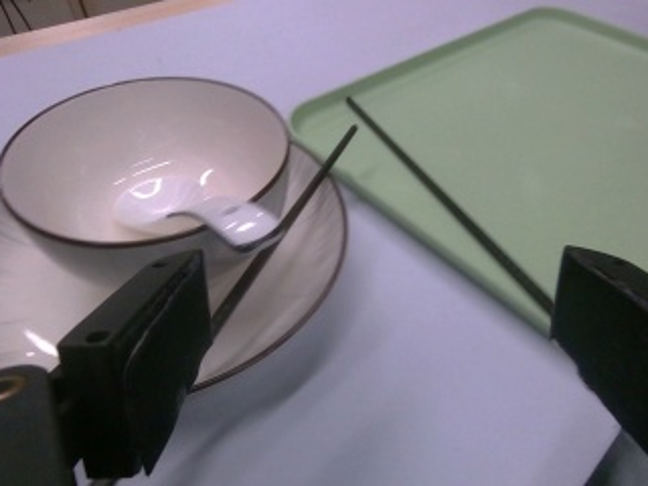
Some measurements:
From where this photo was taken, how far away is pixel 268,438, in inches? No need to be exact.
7 inches
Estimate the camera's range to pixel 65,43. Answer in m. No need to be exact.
0.40 metres
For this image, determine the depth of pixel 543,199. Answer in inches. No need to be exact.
11 inches
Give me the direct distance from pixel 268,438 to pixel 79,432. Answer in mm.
126 millimetres
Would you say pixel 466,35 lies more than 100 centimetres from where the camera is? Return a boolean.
false
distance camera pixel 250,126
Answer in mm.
218 millimetres
